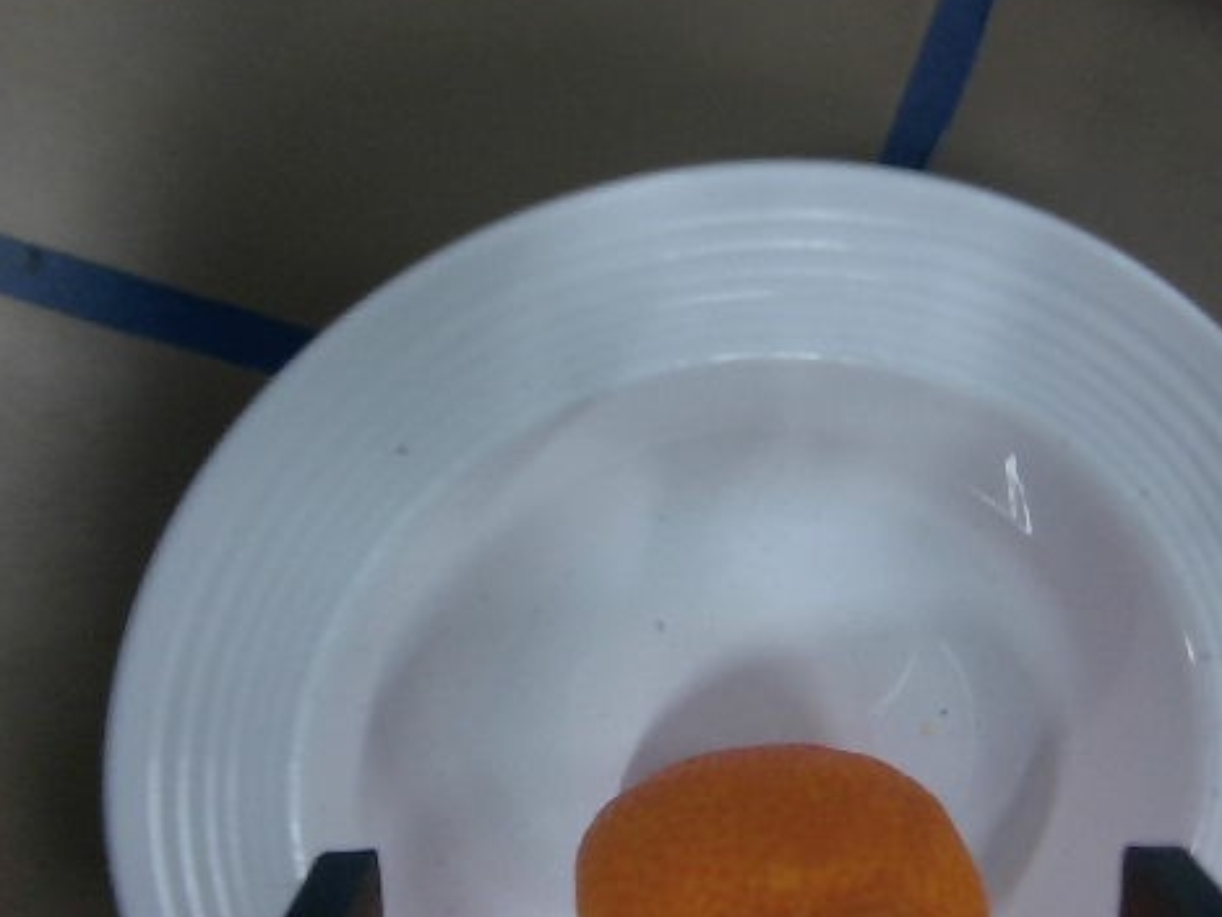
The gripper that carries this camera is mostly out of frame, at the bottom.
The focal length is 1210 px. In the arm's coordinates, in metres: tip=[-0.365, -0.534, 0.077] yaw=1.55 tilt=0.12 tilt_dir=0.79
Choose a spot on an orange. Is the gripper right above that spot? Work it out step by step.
Orange: at (798, 913)
Where the gripper would land: (704, 763)
Gap right in the image ≈ 0.011 m
Gap up in the image ≈ -0.015 m
Image right, in the arm's axes = (cos(yaw), sin(yaw)) = (cos(1.55), sin(1.55)) = (0.021, 1.000)
Image up, in the arm's axes = (-sin(yaw), cos(yaw)) = (-1.000, 0.021)
Move = gap right × image right + gap up × image up = 0.011 × (0.021, 1.000) + (-0.015) × (-1.000, 0.021) = (0.015, 0.011) m
New position = tip + move = (-0.365, -0.534) + (0.015, 0.011) = (-0.350, -0.523) m
Distance to move = √(0.015² + 0.011²) = 0.019 m
Lined up (within 0.02 m)? 0.019 < 0.02, so yes
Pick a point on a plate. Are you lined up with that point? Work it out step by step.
Plate: at (717, 238)
Where the gripper would land: (704, 763)
Gap right in the image ≈ 0.004 m
Gap up in the image ≈ 0.082 m
Image right, in the arm's axes = (cos(yaw), sin(yaw)) = (cos(1.55), sin(1.55)) = (0.021, 1.000)
Image up, in the arm's axes = (-sin(yaw), cos(yaw)) = (-1.000, 0.021)
Move = gap right × image right + gap up × image up = 0.004 × (0.021, 1.000) + 0.082 × (-1.000, 0.021) = (-0.082, 0.006) m
New position = tip + move = (-0.365, -0.534) + (-0.082, 0.006) = (-0.447, -0.528) m
Distance to move = √((-0.082)² + 0.006²) = 0.082 m
Lined up (within 0.02 m)? 0.082 ≥ 0.02, so no
